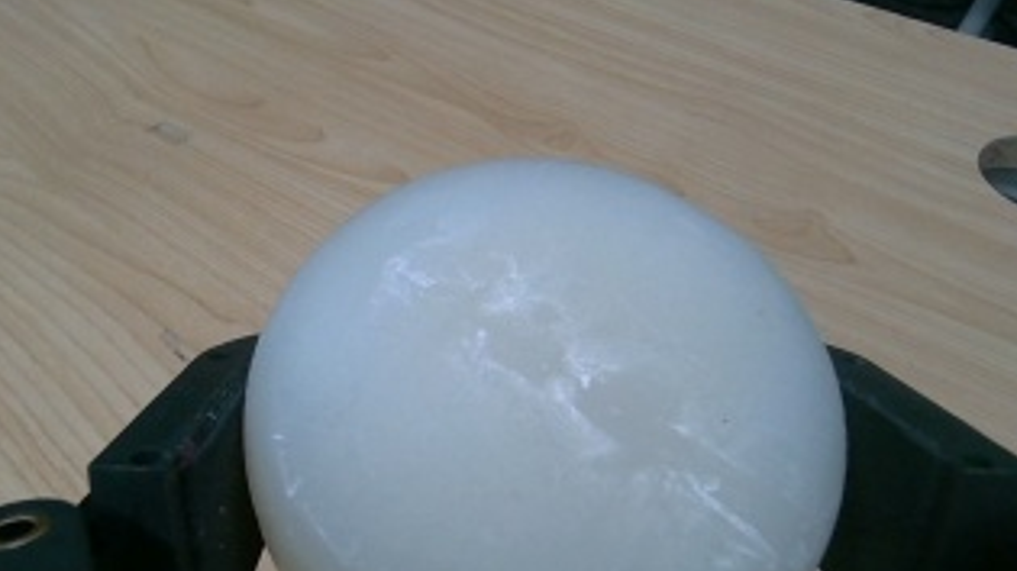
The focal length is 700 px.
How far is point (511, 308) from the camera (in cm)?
7.1
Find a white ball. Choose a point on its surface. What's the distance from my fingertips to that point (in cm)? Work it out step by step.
Where the fingertips would meet: at (519, 395), depth: about 11.2 cm
White ball: at (544, 437), depth: about 6.7 cm
Ahead = object depth - fingertip depth = 6.7 - 11.2 = -4.5 cm
Right of the fingertips: about -0.1 cm
Down from the fingertips: about 0.1 cm
Distance = sqrt(ahead^2 + right^2 + down^2) = sqrt((-4.5)^2 + (-0.1)^2 + 0.1^2) = 4.5 cm
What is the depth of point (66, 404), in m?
0.236
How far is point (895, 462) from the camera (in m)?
0.075
